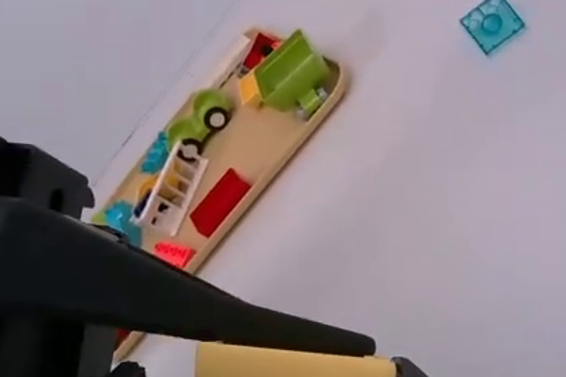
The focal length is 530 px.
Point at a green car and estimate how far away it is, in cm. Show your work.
Location: (212, 105)
Opposite edges: (181, 142), (225, 94)
Span in the image = sqrt((225 - 181)**2 + (142 - 94)**2) = 65 px
Actual span ~ 7.6 cm
Distance = focal length * actual span / span in the image = 530 * 7.6 / 65 = 62.0 cm
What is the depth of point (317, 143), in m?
0.47
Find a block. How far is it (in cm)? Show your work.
Location: (493, 22)
Opposite edges: (478, 4), (506, 41)
Span in the image = sqrt((506 - 478)**2 + (41 - 4)**2) = 46 px
Actual span ~ 3.3 cm
Distance = focal length * actual span / span in the image = 530 * 3.3 / 46 = 38.0 cm
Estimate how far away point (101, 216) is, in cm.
71.8
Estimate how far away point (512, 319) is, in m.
0.27
